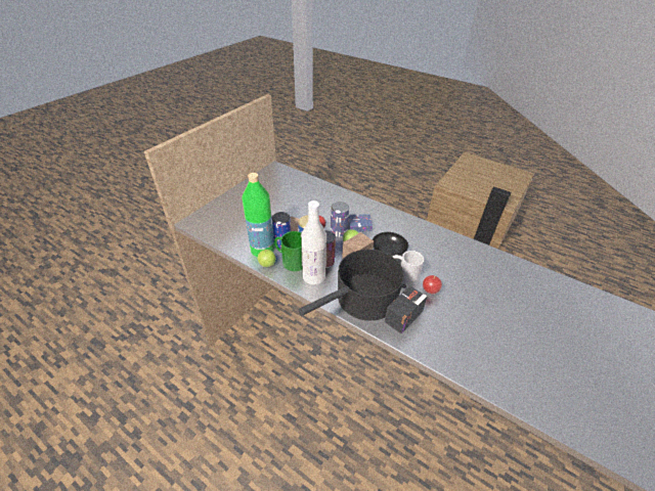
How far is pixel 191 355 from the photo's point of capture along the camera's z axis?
199.6 cm

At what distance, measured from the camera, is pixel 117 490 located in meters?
1.543

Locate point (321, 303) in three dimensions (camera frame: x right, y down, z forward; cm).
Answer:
(-1.5, 15.8, 105.4)

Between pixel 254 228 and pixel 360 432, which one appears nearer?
pixel 254 228

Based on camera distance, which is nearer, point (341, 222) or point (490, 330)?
point (490, 330)

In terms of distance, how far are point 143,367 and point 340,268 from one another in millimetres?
1333

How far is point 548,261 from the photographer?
256.3cm

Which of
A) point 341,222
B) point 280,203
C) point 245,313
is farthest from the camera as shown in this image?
point 245,313

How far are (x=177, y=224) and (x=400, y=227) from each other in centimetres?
86.7

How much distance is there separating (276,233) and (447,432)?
3.938 ft

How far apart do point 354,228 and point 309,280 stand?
0.315 meters

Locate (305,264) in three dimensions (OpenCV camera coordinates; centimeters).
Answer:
(-7.0, 6.0, 122.8)

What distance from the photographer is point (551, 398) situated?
1000 millimetres

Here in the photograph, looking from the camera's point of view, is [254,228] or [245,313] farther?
[245,313]

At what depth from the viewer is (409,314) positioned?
110.2 centimetres

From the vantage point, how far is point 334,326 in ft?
7.036

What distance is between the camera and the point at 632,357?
1094 millimetres

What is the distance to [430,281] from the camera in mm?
1223

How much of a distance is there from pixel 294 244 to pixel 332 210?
18.7cm

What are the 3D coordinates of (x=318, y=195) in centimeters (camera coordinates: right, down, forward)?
(-3.7, -21.3, 165.0)

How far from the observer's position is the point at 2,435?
169.0cm

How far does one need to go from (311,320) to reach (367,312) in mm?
1075

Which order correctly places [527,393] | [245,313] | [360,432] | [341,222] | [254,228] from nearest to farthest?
[527,393] < [254,228] < [341,222] < [360,432] < [245,313]
